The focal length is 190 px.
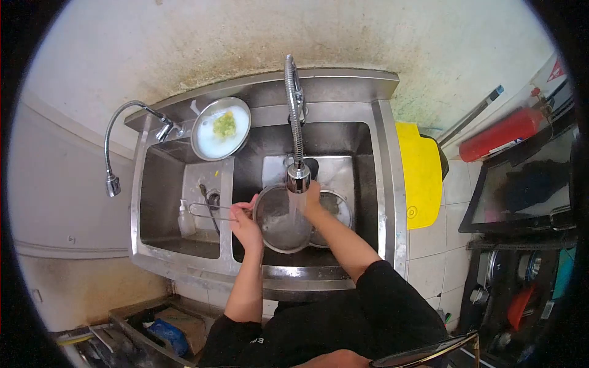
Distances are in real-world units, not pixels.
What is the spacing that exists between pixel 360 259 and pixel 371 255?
0.025 m

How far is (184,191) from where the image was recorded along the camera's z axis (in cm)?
83.9

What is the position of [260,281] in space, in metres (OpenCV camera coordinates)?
(-0.080, 0.221, 0.368)

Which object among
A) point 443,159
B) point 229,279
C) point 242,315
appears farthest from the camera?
point 443,159

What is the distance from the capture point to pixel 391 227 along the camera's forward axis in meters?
0.439

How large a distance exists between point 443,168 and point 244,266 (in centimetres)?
82.2

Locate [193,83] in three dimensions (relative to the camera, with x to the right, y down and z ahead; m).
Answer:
(-0.305, -0.290, 0.441)

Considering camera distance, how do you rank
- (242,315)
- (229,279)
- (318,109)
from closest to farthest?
(242,315), (229,279), (318,109)

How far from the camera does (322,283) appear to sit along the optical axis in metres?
0.437

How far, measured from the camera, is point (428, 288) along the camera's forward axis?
1100mm

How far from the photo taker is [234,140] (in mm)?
489

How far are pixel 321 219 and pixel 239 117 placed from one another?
348mm

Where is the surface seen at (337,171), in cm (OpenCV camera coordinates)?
(17.6, -4.3, 79.7)

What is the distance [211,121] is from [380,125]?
0.501 meters

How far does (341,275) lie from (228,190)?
1.284 feet

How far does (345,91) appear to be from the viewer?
480 millimetres

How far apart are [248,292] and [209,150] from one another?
375 millimetres

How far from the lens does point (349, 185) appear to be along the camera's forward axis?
2.502 ft

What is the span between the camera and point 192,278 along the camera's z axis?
0.458 metres

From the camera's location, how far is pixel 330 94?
0.490 metres

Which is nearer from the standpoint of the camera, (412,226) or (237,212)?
(237,212)
